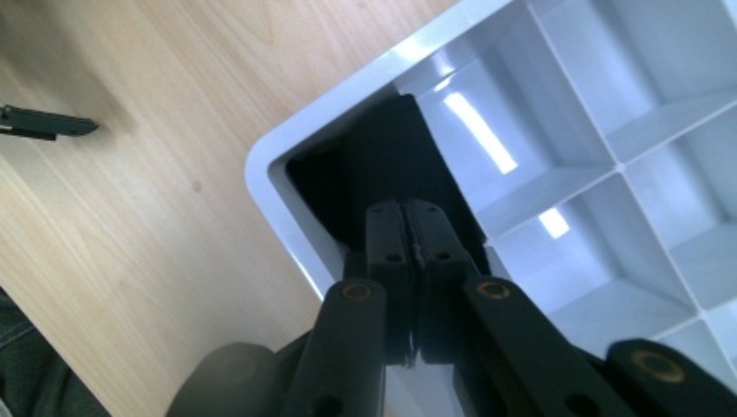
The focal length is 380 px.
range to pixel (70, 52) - 21.7 centimetres
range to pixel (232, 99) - 21.4 centimetres
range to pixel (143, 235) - 23.2 centimetres
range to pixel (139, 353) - 24.5 centimetres
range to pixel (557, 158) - 20.2 centimetres
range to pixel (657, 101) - 19.5 centimetres
